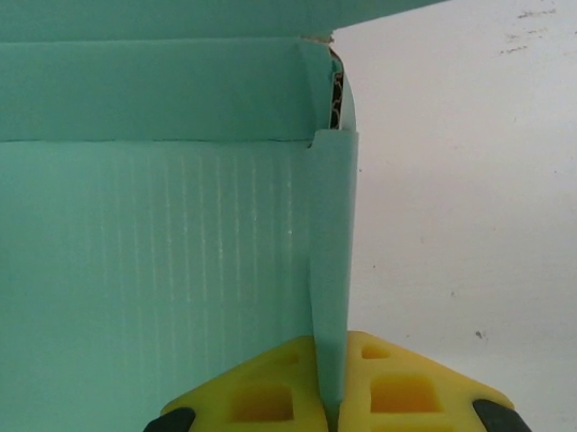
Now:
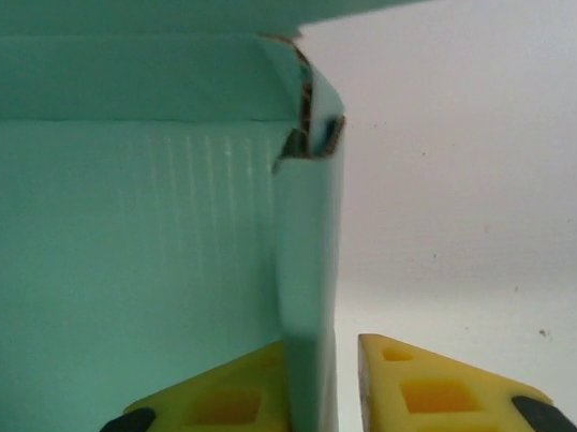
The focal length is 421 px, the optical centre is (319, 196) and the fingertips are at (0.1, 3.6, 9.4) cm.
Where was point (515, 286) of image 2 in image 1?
[451, 292]
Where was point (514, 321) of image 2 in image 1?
[451, 325]
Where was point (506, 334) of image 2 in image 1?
[445, 339]
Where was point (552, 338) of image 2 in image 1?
[488, 338]
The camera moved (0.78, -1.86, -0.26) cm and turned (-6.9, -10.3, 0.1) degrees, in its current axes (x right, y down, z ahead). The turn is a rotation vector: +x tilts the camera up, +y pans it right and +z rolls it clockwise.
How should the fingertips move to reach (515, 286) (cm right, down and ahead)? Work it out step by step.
Same point in image 1: (451, 292)
Lens distortion: small
Without the rotation = (451, 292) rotated by (6.9, 10.3, -0.1) degrees = (536, 245)
Parallax in y = 245 − 286 = -41 px
Pixels from centre = 245 − 196 = 49 px
Depth = (focal length × move down − pixels from centre × move ahead) / parallax = (421 × (-1.86) − 49 × (-0.26)) / (-41) = (-783.06 − (-12.74)) / (-41) = -770.32 / (-41) = 18.8 cm
Right of the camera = (x − centre x) × depth / focal length = (515 − 319) × 18.8 / 421 = 8.8 cm
Down from the camera = (y − centre y) × depth / focal length = (286 − 196) × 18.8 / 421 = 4.0 cm
Offset = (right, down, depth) − fingertips = (8.8, 4.0, 18.8) − (0.1, 3.6, 9.4) = (8.7, 0.4, 9.4) cm
Would closing now pinch that exact spot? no
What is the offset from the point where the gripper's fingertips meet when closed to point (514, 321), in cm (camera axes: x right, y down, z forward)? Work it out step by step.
Same point in image 1: (451, 325)
Lens distortion: small
Without the rotation = (451, 325) rotated by (6.9, 10.3, -0.1) degrees = (535, 278)
Parallax in y = 278 − 321 = -43 px
Pixels from centre = 278 − 196 = 82 px
Depth = (focal length × move down − pixels from centre × move ahead) / parallax = (421 × (-1.86) − 82 × (-0.26)) / (-43) = (-783.06 − (-21.32)) / (-43) = -761.74 / (-43) = 17.7 cm
Right of the camera = (x − centre x) × depth / focal length = (514 − 319) × 17.7 / 421 = 8.2 cm
Down from the camera = (y − centre y) × depth / focal length = (321 − 196) × 17.7 / 421 = 5.3 cm
Offset = (right, down, depth) − fingertips = (8.2, 5.3, 17.7) − (0.1, 3.6, 9.4) = (8.1, 1.7, 8.3) cm
Would closing now pinch that exact spot? no
